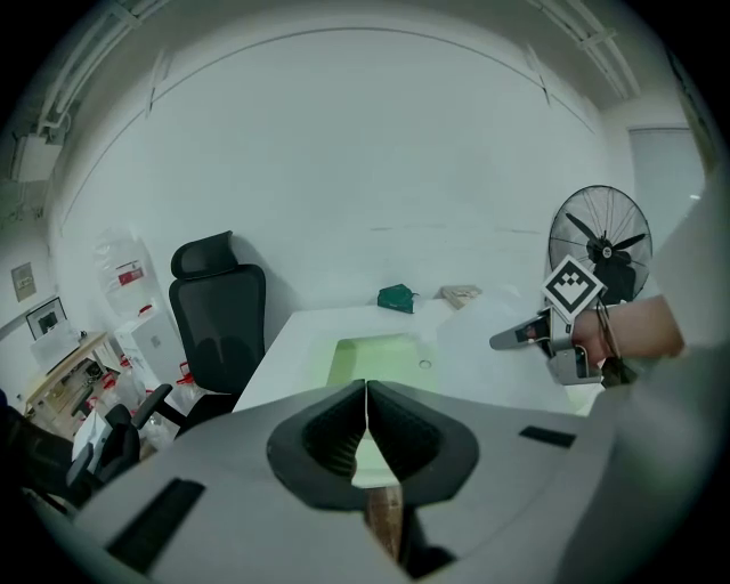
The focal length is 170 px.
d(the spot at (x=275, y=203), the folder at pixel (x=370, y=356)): 26 inches
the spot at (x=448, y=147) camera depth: 23 inches
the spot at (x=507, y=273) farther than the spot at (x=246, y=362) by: 6 inches
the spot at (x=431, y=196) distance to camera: 25 inches
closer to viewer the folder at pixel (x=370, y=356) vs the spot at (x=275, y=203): the folder at pixel (x=370, y=356)
